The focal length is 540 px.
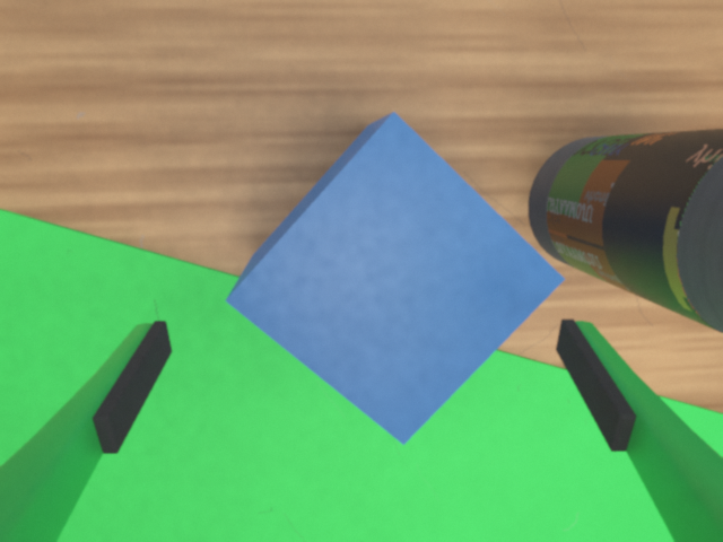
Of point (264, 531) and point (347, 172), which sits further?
point (264, 531)

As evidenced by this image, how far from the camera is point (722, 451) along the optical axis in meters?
0.204

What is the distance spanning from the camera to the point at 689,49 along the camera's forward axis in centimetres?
17.3

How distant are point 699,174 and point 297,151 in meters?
0.109

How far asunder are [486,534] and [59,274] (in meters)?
0.176

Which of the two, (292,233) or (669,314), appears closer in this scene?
(292,233)

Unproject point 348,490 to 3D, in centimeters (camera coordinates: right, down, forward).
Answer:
(-0.5, 7.9, 19.4)

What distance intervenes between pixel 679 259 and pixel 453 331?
0.159ft

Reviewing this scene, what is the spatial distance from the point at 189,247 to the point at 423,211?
3.45 inches

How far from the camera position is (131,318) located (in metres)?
0.174

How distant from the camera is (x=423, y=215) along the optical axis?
0.119 metres

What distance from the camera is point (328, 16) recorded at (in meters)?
0.162

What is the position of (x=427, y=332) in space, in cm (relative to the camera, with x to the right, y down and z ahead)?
(1.5, 1.4, 12.5)

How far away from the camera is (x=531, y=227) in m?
0.181

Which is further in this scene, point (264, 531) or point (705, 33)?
point (264, 531)

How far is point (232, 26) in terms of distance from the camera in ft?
0.526

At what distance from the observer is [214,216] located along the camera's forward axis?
0.172 metres
